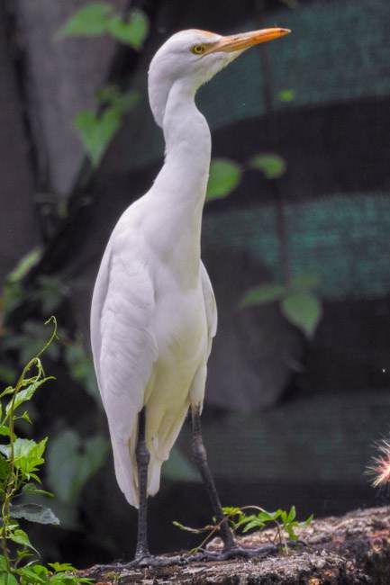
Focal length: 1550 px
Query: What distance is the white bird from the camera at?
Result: 128 centimeters
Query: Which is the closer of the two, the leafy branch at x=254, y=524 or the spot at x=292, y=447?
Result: the leafy branch at x=254, y=524
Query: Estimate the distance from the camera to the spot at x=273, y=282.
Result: 167 centimeters
